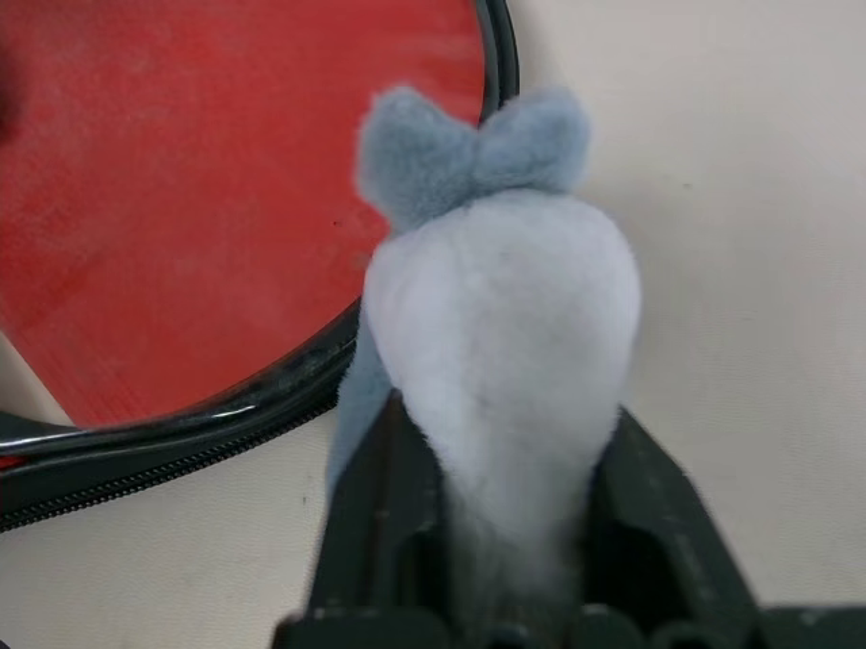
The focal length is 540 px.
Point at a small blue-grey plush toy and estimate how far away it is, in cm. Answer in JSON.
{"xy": [501, 311], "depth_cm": 6.3}
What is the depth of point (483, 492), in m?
0.062
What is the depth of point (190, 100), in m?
0.155
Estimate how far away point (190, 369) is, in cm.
13.8
